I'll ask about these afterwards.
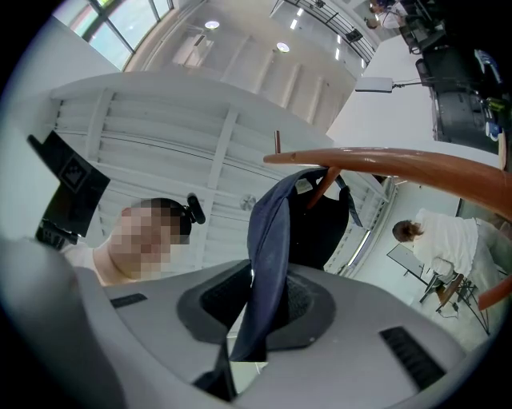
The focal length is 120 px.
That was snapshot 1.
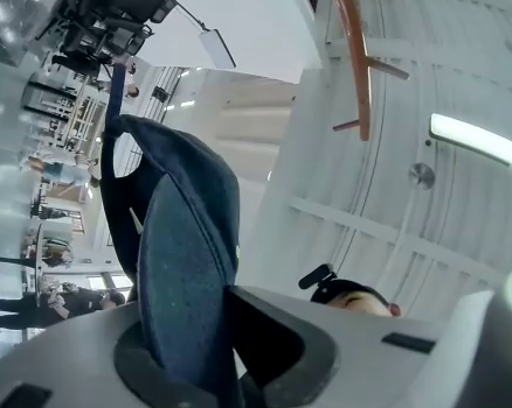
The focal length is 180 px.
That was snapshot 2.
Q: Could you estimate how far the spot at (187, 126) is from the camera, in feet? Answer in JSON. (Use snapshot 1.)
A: {"result_ft": 4.1}
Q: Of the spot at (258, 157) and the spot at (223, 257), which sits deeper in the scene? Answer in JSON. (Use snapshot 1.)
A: {"result": "spot at (223, 257)"}
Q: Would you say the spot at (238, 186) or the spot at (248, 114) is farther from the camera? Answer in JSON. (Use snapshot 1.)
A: {"result": "spot at (238, 186)"}
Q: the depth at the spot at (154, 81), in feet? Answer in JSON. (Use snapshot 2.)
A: {"result_ft": 16.2}
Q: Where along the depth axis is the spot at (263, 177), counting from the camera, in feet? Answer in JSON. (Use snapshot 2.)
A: {"result_ft": 19.7}
